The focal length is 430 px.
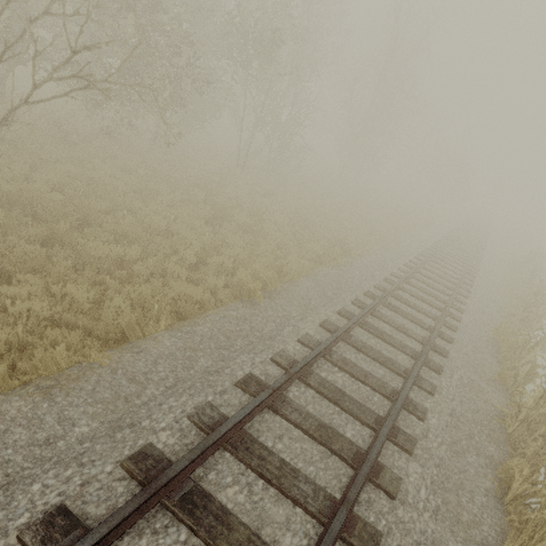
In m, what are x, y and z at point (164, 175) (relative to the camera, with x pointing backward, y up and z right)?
(-14.12, 3.17, -3.48)

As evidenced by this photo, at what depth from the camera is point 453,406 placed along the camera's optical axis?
7.71 m

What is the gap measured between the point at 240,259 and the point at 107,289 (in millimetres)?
3644

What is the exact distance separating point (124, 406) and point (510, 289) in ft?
61.4

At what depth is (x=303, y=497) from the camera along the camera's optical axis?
4605 mm

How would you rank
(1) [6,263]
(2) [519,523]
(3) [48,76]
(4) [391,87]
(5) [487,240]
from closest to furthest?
(2) [519,523] < (3) [48,76] < (1) [6,263] < (5) [487,240] < (4) [391,87]

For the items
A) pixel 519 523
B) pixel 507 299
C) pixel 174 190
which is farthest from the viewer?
pixel 507 299

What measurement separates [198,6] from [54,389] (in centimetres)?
1586

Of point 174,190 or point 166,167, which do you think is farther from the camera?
point 166,167

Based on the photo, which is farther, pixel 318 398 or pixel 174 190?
pixel 174 190

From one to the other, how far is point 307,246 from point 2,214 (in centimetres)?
828

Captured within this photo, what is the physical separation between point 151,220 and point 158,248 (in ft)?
4.25

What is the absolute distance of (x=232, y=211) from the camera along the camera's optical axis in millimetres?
14541

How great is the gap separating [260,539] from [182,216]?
9.66 meters

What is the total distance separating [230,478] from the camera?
180 inches

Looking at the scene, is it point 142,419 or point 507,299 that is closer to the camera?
point 142,419

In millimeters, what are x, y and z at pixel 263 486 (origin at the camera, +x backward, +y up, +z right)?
(-4629, -2307, -88)

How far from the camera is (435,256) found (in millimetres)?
18536

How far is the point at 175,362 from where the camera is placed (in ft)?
20.4

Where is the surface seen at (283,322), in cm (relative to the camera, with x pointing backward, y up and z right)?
(-844, -98, 23)

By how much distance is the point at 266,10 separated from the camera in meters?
17.4

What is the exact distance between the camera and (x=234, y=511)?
424 centimetres
